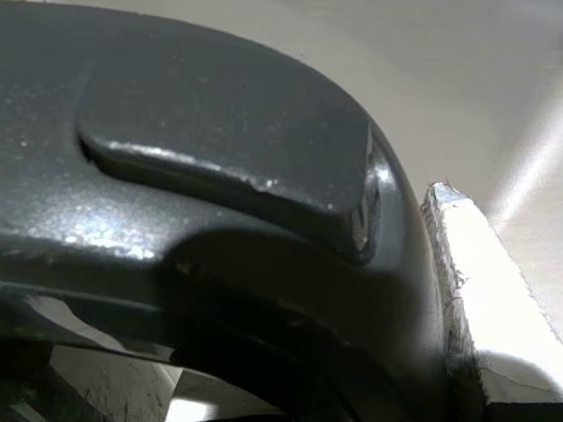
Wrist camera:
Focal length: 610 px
The spot at (561, 295) further away than the spot at (277, 6)?
A. No
B. Yes
A
What depth would a depth sensor at the camera report for the spot at (443, 170)?
A. 47 cm
B. 355 cm
C. 181 cm
D. 93 cm
A
Is the gap between the camera and the spot at (469, 167) smaller than 100 cm?
A. Yes
B. No
A
Does the spot at (552, 227) fall at a range of less than 100 cm from the camera?
A. Yes
B. No
A
